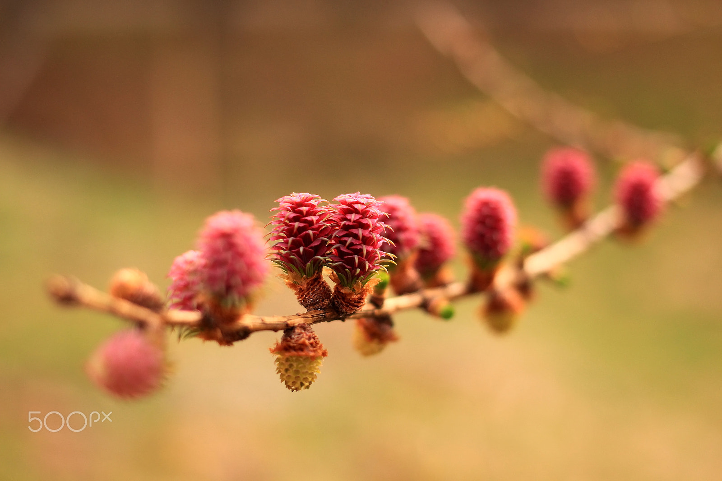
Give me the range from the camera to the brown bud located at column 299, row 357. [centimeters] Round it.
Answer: 9 cm
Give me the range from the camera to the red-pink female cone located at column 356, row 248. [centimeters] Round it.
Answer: 9 cm
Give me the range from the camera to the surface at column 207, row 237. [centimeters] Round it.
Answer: 8 cm
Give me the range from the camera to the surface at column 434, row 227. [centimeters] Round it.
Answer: 13 cm
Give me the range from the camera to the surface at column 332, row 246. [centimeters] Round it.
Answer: 9 cm
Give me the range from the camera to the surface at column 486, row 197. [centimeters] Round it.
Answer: 12 cm
